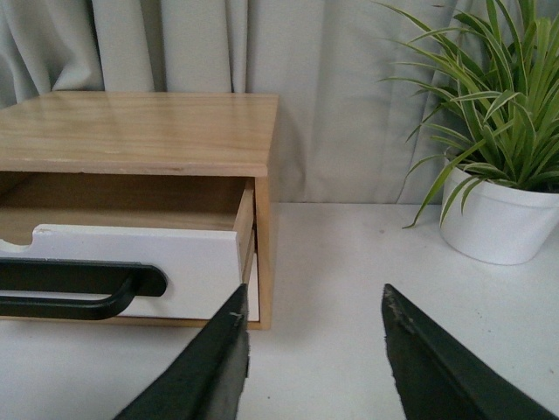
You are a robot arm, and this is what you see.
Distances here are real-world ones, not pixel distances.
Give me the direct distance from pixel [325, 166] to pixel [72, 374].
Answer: The real-world distance between pixel [325, 166] and pixel [72, 374] is approximately 46.0 cm.
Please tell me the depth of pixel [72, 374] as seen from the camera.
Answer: The distance from the camera to pixel [72, 374] is 35.7 cm.
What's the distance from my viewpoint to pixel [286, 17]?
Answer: Pixel [286, 17] is at a depth of 47.4 cm.
